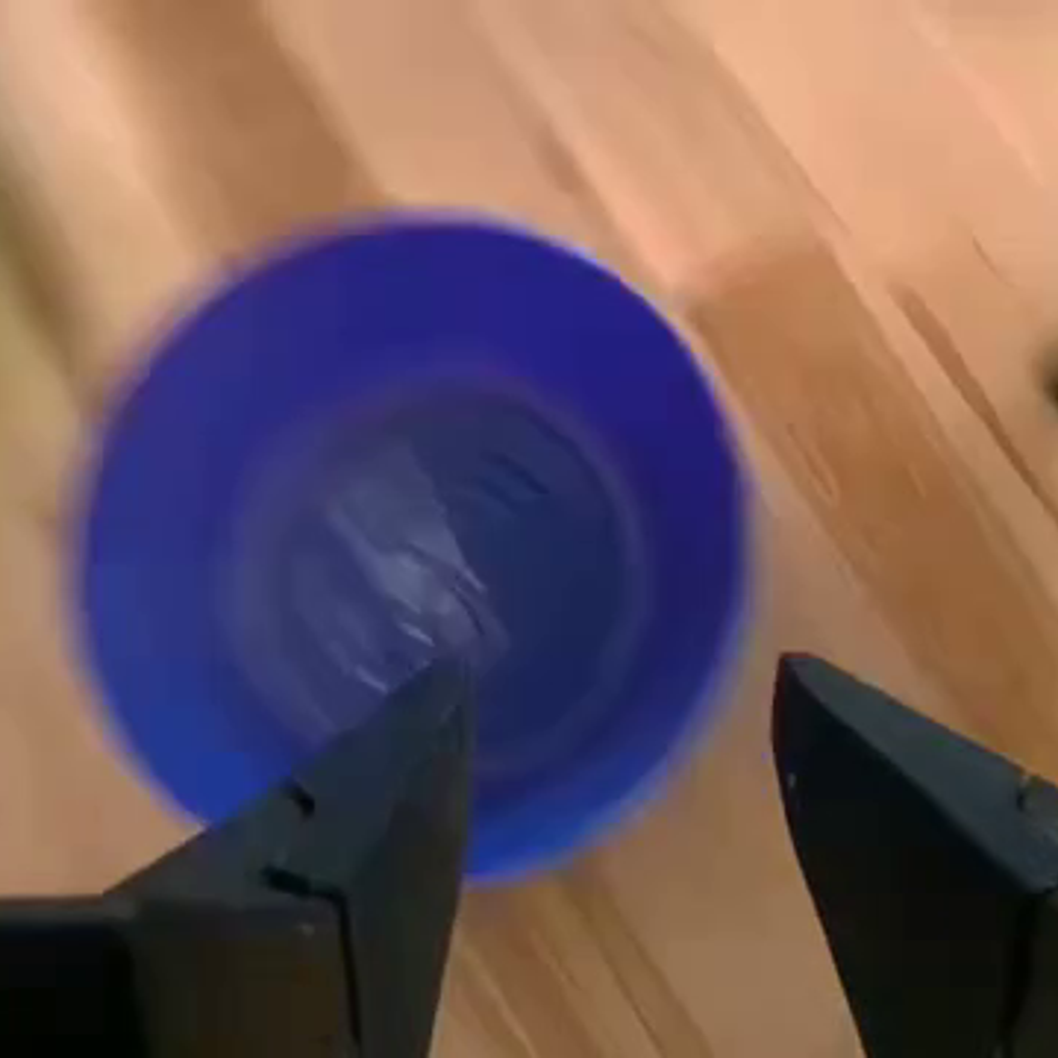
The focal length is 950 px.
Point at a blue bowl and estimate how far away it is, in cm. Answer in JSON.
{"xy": [418, 471], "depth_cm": 20.7}
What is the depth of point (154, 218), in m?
0.226
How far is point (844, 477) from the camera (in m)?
0.218
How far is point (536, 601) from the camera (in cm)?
20.4
